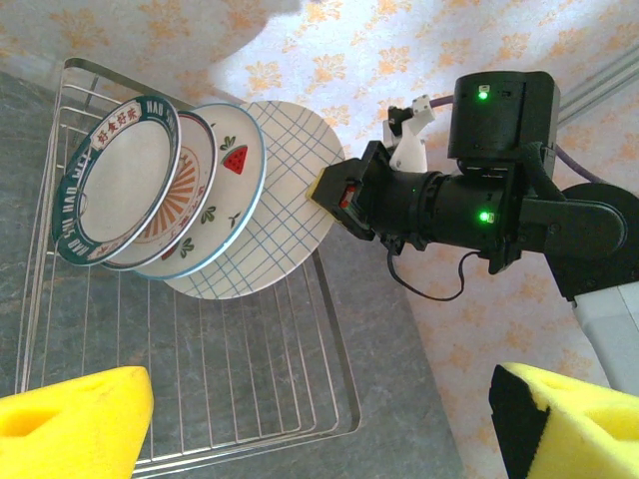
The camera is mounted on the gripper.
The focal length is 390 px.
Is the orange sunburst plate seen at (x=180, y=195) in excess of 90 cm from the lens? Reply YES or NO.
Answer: NO
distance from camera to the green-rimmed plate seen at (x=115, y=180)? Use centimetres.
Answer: 39.2
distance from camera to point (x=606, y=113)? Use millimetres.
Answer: 677
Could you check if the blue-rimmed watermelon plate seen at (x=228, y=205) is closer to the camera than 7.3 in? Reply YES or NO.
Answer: NO
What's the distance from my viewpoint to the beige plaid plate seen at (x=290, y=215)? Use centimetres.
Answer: 41.3
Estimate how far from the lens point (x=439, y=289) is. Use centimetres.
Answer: 84.7
